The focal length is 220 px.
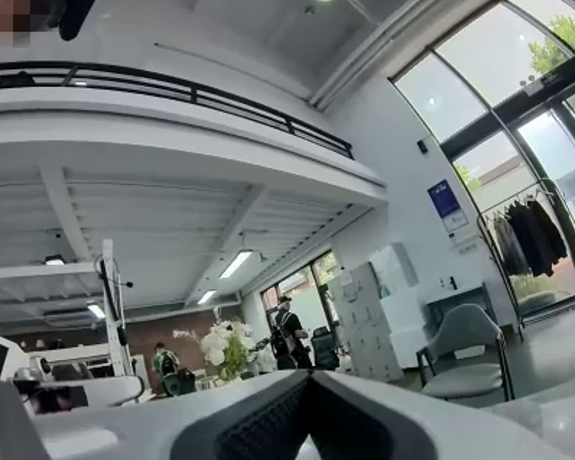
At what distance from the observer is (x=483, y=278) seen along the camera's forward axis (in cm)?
200.7

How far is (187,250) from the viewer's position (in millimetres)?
3463

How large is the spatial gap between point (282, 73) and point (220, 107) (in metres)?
1.956

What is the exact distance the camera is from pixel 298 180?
7.328ft

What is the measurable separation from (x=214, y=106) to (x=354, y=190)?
6.454ft

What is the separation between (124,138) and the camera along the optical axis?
1.326m

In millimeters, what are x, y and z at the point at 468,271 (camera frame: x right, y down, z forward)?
(2261, 448, 2163)

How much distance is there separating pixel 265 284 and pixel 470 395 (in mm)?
5184

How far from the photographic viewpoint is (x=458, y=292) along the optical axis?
2063 mm

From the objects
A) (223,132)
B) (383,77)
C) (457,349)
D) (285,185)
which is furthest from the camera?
(383,77)

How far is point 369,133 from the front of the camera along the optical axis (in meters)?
3.555

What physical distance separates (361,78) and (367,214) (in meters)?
2.659

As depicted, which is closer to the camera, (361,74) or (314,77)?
(361,74)

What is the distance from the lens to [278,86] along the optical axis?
380.1 centimetres

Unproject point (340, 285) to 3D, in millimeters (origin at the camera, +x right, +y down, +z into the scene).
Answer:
(841, 884, 3342)

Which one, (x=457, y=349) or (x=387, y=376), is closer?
(x=457, y=349)

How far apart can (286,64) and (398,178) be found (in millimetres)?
3184

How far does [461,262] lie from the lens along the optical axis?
225.1 centimetres

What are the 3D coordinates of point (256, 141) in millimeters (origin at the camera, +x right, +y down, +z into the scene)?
(-297, -837, 2040)

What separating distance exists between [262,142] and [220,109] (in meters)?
0.822

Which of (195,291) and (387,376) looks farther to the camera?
(195,291)

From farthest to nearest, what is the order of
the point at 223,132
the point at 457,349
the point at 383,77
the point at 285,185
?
the point at 383,77, the point at 285,185, the point at 223,132, the point at 457,349

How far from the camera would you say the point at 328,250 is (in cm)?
449.7
